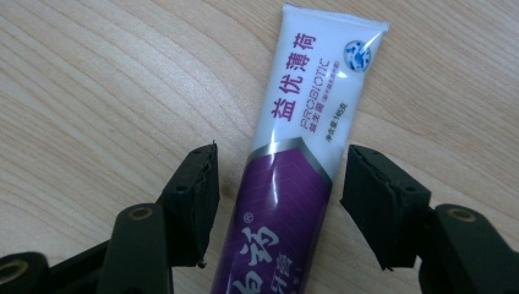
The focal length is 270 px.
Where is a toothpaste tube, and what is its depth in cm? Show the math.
Position in the image: (328, 42)
Opposite edges: (253, 146), (337, 168)
Apparent span = √((337 − 253)² + (168 − 146)²) = 87 px
Physical span ≈ 3.2 cm
Distance = focal length × physical span / apparent span = 270 × 3.2 / 87 = 9.9 cm
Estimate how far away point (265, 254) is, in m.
0.089
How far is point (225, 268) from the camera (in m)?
0.089
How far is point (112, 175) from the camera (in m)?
0.113
